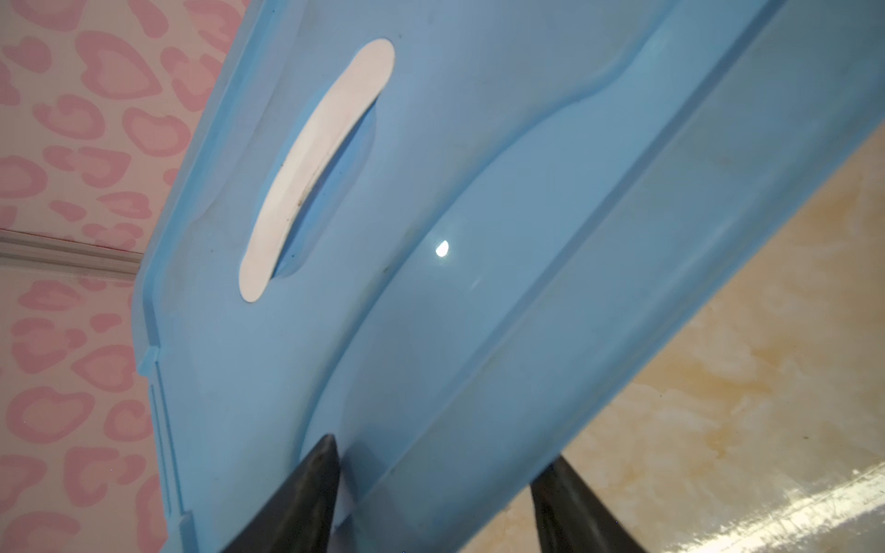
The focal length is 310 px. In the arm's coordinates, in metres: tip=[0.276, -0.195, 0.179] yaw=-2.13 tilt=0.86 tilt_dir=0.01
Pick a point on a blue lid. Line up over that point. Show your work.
Blue lid: at (582, 150)
Going straight down, the gripper lands at: (428, 454)
Offset right in the image ~ 0.051 m
Offset up in the image ~ 0.072 m
Image right, in the arm's axes = (cos(yaw), sin(yaw)) = (cos(-2.13), sin(-2.13)) = (-0.531, -0.848)
Image up, in the arm's axes = (-sin(yaw), cos(yaw)) = (0.848, -0.531)
Move = offset right * image right + offset up * image up = 0.051 * (-0.531, -0.848) + 0.072 * (0.848, -0.531) = (0.034, -0.081) m
Target = tip + move = (0.276, -0.195) + (0.034, -0.081) = (0.310, -0.276) m
Distance to move = sqrt(0.034**2 + (-0.081)**2) = 0.088 m
Lined up to begin with (within 0.02 m)? 0.088 >= 0.02, so no
